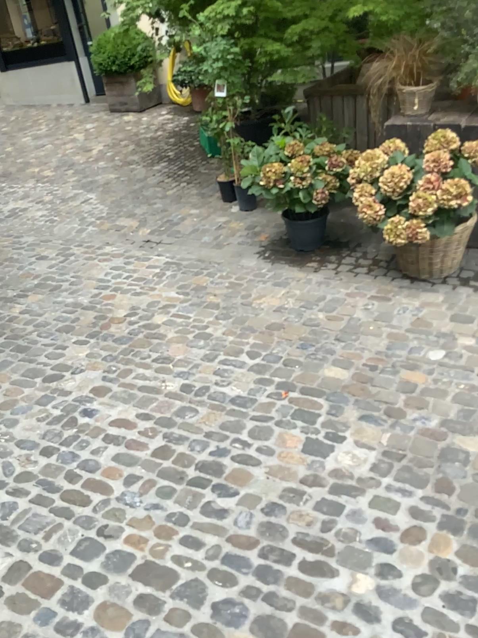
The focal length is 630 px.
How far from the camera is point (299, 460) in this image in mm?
2316

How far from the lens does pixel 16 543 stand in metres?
2.10

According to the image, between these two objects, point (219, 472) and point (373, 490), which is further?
point (219, 472)

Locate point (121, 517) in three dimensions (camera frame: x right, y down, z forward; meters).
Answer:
(-0.40, 0.67, 2.15)

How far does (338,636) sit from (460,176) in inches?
99.4

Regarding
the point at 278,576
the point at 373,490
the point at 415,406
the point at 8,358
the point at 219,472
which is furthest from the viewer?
the point at 8,358

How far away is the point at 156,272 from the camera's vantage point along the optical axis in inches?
160

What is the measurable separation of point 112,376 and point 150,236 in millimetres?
1935

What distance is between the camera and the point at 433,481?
215 centimetres

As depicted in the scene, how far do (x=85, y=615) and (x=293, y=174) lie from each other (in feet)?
9.10

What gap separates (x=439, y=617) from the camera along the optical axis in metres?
1.70

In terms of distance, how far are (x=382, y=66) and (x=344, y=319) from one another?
1.66 metres

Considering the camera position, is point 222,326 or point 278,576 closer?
point 278,576

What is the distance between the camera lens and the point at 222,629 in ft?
5.69

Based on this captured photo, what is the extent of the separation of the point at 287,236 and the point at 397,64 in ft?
4.02

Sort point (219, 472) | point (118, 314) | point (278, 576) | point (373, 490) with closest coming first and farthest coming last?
point (278, 576) → point (373, 490) → point (219, 472) → point (118, 314)

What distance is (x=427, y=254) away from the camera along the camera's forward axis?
341 cm

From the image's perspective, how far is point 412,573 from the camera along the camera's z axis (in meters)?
1.83

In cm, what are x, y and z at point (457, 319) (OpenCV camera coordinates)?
(106, 1, 310)

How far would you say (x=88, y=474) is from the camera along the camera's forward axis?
2.37 meters

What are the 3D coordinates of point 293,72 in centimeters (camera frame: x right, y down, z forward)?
(41, -183, 465)

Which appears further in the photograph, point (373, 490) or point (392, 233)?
point (392, 233)

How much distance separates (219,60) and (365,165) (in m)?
1.89
